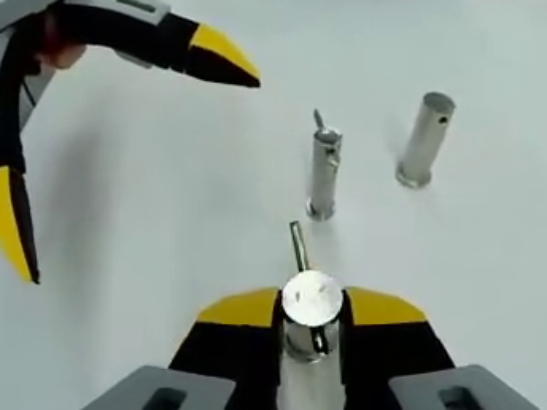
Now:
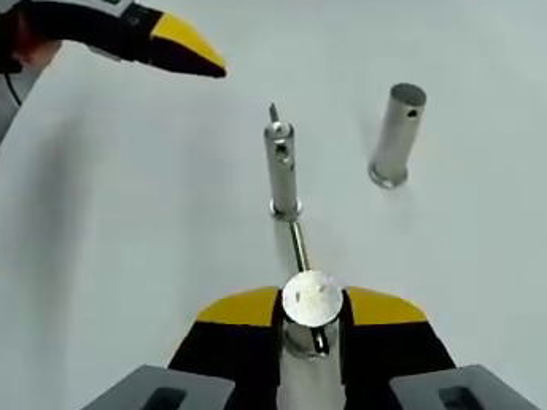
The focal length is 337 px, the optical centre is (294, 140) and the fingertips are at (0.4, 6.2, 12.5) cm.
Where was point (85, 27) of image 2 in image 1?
[117, 33]
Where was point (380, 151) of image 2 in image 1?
[409, 155]
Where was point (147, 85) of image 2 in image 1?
[170, 90]
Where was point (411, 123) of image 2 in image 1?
[440, 129]
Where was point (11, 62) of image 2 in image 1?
[33, 63]
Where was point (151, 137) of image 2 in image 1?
[179, 142]
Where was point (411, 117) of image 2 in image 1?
[442, 124]
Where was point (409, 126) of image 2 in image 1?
[437, 132]
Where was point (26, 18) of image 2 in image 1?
[55, 20]
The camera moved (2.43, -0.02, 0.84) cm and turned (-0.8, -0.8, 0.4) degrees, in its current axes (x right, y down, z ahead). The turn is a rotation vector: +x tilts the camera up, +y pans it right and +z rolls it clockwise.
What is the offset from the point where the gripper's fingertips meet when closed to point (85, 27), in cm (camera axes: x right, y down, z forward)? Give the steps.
In image 1: (117, 33)
Lens distortion: too large to triangulate
Estimated depth ≈ 16.0 cm
Right of the camera ≈ -12.2 cm
Down from the camera ≈ -6.5 cm
From the fingertips = (right, down, depth) − fingertips = (-12.2, -6.5, 16.0) − (0.4, 6.2, 12.5) = (-12.6, -12.7, 3.5) cm
Would closing now pinch that exact spot? no
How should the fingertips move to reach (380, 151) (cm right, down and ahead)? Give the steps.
In image 1: (409, 155)
Lens distortion: too large to triangulate
Estimated depth ≈ 19.4 cm
Right of the camera ≈ 5.1 cm
Down from the camera ≈ 0.7 cm
From the fingertips = (right, down, depth) − fingertips = (5.1, 0.7, 19.4) − (0.4, 6.2, 12.5) = (4.7, -5.5, 6.9) cm
Would closing now pinch that exact spot? no
